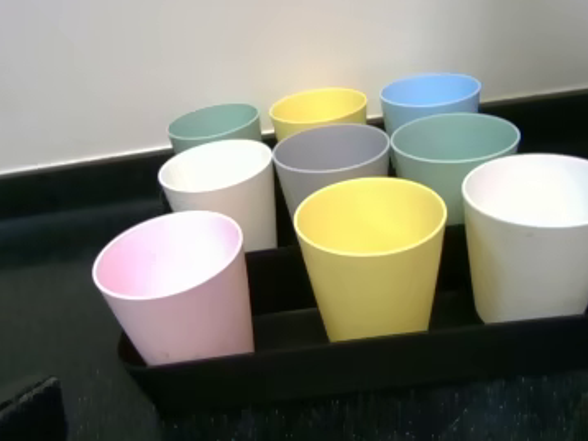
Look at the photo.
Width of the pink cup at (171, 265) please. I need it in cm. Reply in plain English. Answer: My estimate is 7.1cm.
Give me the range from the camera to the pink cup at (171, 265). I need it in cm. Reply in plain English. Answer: Around 31.3cm.
